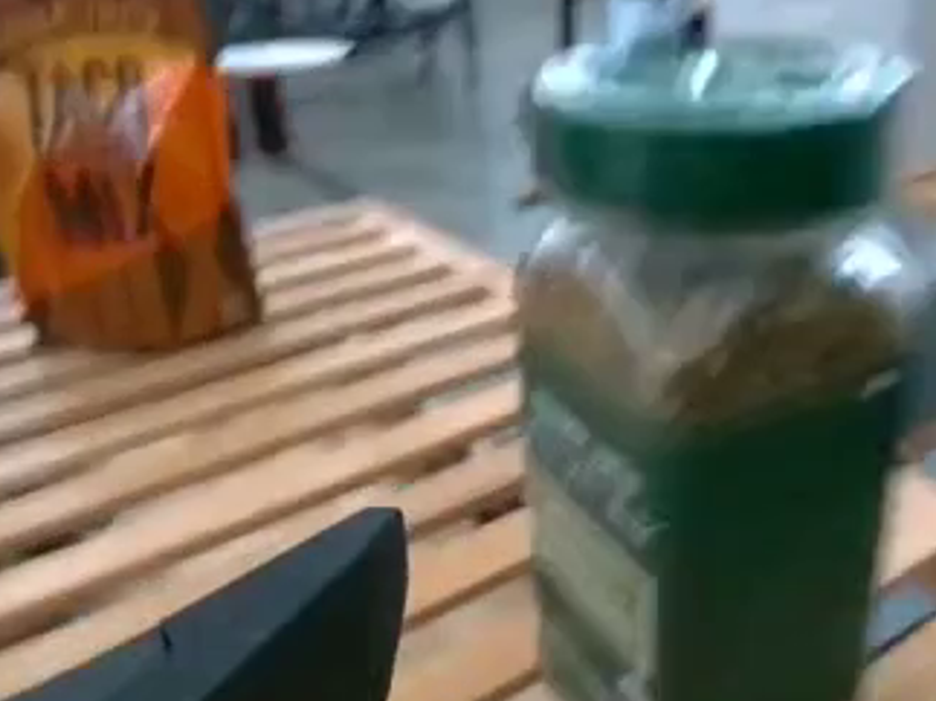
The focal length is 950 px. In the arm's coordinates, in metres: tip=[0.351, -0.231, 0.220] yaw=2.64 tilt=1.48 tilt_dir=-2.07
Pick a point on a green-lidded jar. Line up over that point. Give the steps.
Green-lidded jar: at (708, 433)
Going straight down, the gripper lands at: (687, 560)
Error right in the picture ≈ 0.003 m
Error up in the picture ≈ 0.004 m
Picture right, in the arm's axes = (cos(yaw), sin(yaw)) = (cos(2.64), sin(2.64)) = (-0.877, 0.481)
Picture up, in the arm's axes = (-sin(yaw), cos(yaw)) = (-0.481, -0.877)
Move = error right * picture right + error up * picture up = 0.003 * (-0.877, 0.481) + 0.004 * (-0.481, -0.877) = (-0.005, -0.002) m
Goal = tip + move = (0.351, -0.231) + (-0.005, -0.002) = (0.346, -0.233) m
Distance to move = sqrt((-0.005)^2 + (-0.002)^2) = 0.005 m
Already lined up (within 0.02 m)? 0.005 < 0.02, so yes
